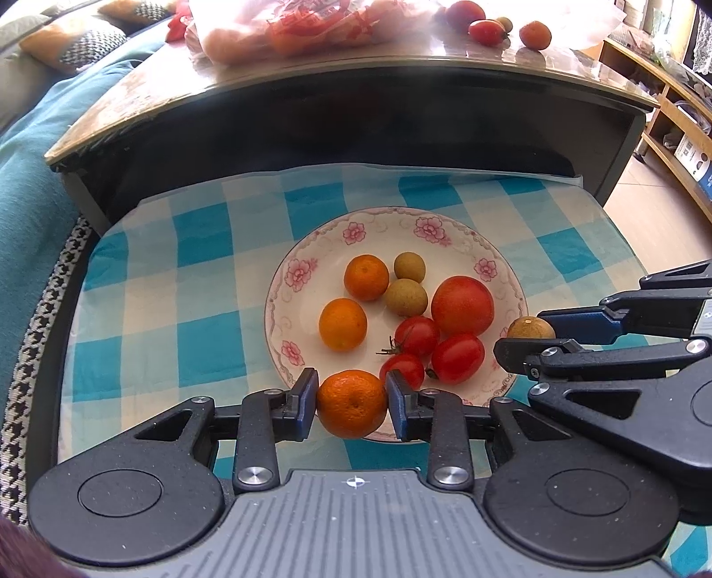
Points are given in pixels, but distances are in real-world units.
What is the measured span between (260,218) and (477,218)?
210 millimetres

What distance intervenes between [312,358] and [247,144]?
0.19 m

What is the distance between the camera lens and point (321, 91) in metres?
0.22

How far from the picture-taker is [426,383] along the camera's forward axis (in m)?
0.22

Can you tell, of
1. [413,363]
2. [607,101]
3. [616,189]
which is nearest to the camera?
[413,363]

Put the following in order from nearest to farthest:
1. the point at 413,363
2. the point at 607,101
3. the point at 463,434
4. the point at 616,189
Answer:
the point at 463,434 < the point at 413,363 < the point at 607,101 < the point at 616,189

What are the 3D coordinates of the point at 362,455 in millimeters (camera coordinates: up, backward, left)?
(-103, -204, -5)

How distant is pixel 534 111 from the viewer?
0.842 ft

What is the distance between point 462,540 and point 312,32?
0.906 ft

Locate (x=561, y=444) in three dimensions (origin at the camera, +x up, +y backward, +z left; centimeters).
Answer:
(-3.4, -6.3, -4.9)

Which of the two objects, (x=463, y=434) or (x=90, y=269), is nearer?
(x=463, y=434)

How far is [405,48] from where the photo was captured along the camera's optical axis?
0.21 m

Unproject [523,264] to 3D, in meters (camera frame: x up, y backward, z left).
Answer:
(0.033, -0.276, -0.154)

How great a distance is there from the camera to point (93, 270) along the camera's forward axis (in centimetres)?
26.4

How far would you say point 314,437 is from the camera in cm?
21.0

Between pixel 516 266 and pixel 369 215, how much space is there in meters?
0.14

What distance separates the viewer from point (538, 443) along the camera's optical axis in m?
0.07

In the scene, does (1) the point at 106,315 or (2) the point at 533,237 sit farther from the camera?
(2) the point at 533,237

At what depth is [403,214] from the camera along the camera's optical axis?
271 millimetres

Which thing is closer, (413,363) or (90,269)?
(413,363)

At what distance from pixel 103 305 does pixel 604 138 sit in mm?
581

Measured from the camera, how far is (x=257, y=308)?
0.26 meters

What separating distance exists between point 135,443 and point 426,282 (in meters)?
0.23
